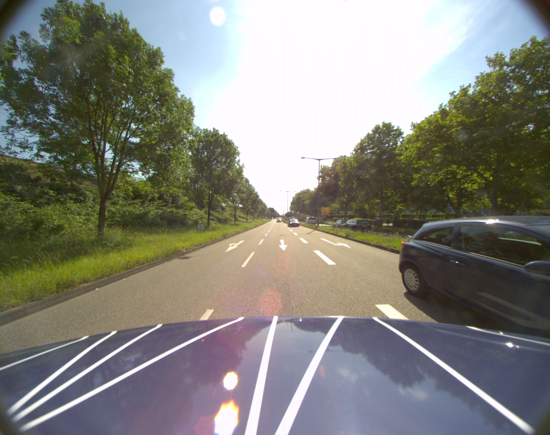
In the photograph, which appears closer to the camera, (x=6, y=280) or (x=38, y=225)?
(x=6, y=280)

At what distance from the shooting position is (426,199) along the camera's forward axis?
27.3 meters

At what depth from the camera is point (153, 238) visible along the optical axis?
41.3 feet

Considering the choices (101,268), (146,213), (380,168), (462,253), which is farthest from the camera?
(380,168)

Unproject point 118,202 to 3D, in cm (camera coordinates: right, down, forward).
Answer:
(-1435, -159, 1761)

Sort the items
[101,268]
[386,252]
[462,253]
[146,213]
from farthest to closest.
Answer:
[146,213] → [386,252] → [101,268] → [462,253]

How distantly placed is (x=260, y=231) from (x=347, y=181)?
1410 cm

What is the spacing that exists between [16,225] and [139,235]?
503 cm

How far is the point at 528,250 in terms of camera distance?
2032mm

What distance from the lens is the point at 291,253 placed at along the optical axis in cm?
940

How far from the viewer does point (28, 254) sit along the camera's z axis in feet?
21.8

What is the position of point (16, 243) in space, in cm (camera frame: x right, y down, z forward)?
(-1067, 96, 795)

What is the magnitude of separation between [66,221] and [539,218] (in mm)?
63278

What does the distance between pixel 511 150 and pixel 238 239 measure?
17.1 m

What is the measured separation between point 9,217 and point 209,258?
365 inches

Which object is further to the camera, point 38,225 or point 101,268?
point 38,225

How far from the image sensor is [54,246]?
316 inches

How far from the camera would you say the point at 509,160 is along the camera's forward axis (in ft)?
30.2

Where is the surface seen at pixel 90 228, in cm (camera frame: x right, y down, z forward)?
(-1119, 56, 1166)

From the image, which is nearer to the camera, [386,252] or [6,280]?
[6,280]

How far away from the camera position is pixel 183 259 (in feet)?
27.9

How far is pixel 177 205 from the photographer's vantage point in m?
24.9

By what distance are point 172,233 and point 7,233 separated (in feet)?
24.4
